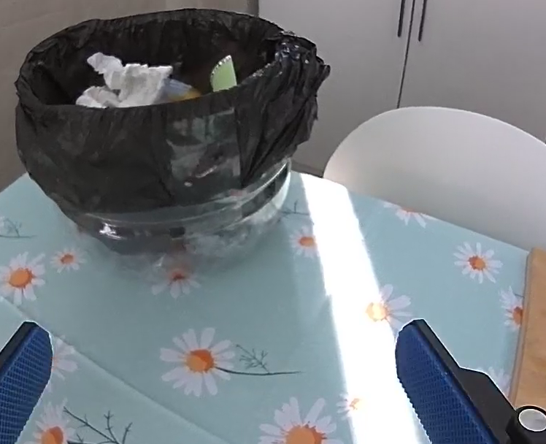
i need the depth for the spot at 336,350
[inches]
14.0 in

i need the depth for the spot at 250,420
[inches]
12.1 in

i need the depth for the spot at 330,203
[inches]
19.3 in

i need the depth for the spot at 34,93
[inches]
12.8 in

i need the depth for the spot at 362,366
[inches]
13.6 in

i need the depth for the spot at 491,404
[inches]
3.2 in

